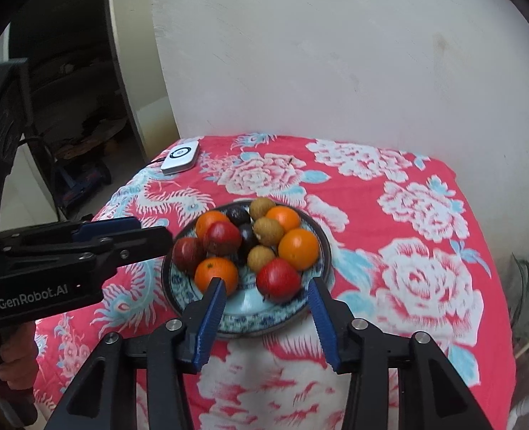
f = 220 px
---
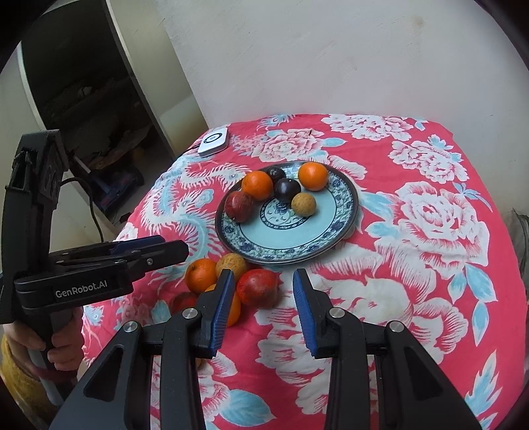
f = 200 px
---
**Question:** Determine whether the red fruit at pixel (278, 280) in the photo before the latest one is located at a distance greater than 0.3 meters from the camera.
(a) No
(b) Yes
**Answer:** a

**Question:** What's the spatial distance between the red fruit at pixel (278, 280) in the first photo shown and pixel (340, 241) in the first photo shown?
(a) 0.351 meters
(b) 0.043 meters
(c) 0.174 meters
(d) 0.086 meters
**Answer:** d

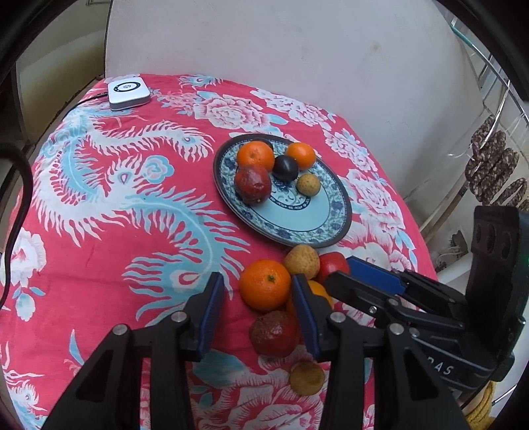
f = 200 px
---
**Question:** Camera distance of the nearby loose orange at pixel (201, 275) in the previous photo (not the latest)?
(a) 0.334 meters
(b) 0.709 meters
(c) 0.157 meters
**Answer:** c

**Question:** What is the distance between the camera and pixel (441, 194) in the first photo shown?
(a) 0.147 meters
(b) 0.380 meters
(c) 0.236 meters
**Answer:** c

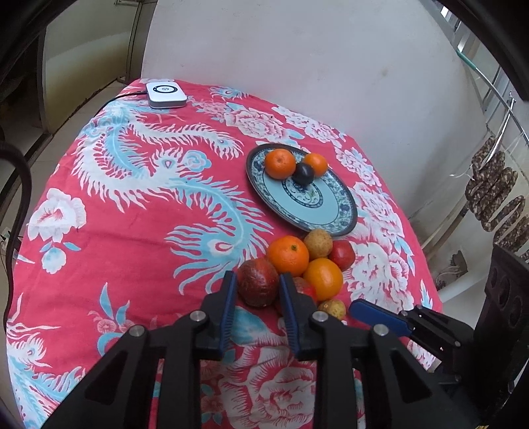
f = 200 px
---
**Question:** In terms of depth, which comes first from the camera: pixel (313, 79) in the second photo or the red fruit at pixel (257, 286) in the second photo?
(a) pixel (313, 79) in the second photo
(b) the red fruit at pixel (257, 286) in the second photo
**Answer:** b

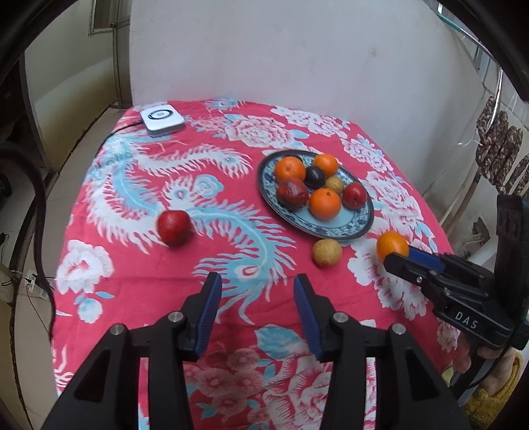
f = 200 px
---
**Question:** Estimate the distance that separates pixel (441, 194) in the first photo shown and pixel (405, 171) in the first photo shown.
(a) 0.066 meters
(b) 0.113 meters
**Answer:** a

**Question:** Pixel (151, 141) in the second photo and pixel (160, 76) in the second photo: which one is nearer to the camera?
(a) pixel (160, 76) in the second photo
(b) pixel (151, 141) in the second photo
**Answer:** a

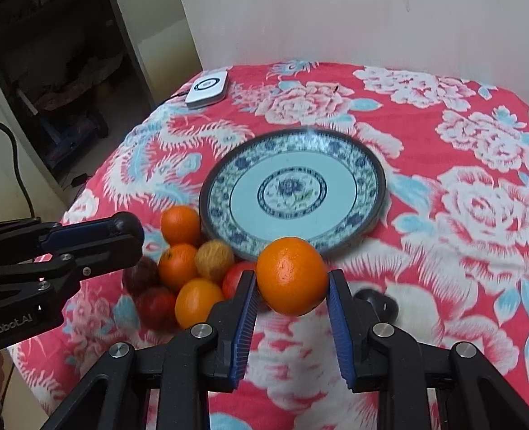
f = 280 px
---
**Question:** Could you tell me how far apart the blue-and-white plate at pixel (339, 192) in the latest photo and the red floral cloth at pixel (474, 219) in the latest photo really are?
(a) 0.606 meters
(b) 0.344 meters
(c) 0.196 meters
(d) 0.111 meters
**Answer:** d

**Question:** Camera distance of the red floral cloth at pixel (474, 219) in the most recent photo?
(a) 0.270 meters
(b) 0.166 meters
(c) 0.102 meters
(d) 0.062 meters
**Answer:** b

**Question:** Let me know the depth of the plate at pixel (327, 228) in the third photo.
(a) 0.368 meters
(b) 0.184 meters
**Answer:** b

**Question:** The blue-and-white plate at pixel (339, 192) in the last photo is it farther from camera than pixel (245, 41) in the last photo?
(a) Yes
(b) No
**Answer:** b

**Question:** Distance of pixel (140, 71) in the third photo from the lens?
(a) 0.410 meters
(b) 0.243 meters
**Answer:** b

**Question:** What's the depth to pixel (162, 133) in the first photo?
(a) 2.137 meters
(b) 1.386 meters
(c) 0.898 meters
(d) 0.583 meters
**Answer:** b

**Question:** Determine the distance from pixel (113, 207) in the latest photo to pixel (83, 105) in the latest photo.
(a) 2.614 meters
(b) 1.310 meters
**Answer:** a

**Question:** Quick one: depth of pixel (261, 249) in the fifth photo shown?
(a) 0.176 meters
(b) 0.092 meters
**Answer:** a

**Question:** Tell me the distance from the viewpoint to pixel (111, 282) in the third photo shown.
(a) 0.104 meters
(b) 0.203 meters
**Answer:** a

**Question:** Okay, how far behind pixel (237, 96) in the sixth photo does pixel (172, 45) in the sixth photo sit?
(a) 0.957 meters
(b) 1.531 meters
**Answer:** a

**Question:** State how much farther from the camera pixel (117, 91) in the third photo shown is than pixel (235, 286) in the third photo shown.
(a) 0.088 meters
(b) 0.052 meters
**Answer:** b

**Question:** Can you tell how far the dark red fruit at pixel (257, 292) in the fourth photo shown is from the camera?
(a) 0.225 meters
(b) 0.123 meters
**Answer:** b

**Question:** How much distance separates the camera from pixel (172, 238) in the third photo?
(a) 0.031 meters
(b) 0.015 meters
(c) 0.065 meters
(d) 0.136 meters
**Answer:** d

